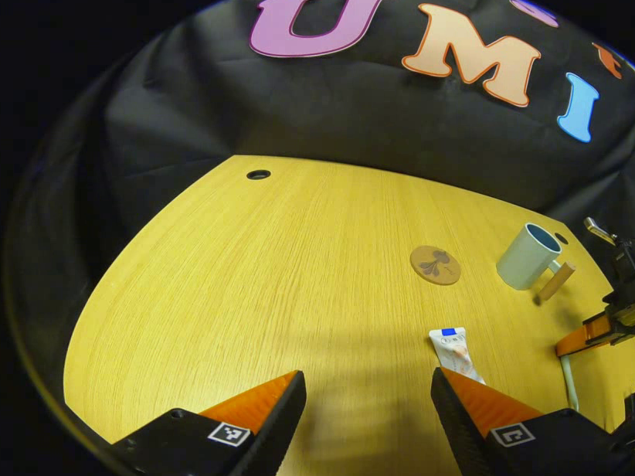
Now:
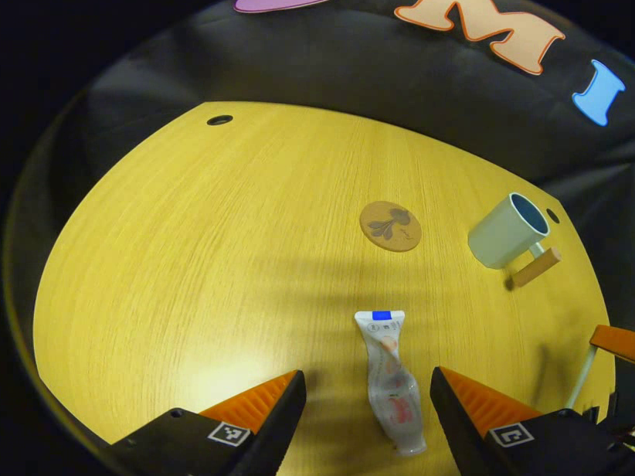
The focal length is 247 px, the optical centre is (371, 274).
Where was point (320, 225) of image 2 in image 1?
[381, 268]
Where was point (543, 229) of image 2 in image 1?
[556, 248]
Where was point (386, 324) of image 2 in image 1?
[454, 338]
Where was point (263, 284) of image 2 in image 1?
[346, 319]
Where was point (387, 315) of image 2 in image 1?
[452, 331]
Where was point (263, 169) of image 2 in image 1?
[319, 222]
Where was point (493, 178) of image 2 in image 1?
[506, 215]
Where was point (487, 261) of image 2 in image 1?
[515, 285]
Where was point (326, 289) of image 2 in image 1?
[398, 319]
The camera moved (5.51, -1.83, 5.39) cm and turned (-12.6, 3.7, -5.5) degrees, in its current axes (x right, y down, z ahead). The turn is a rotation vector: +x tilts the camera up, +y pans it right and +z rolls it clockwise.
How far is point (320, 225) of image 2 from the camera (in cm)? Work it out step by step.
In image 1: (381, 268)
Lens distortion: too large to triangulate
Depth ≈ 27.6 cm
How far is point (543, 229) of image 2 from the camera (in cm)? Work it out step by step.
In image 1: (556, 248)
Lens distortion: too large to triangulate
Depth ≈ 25.9 cm
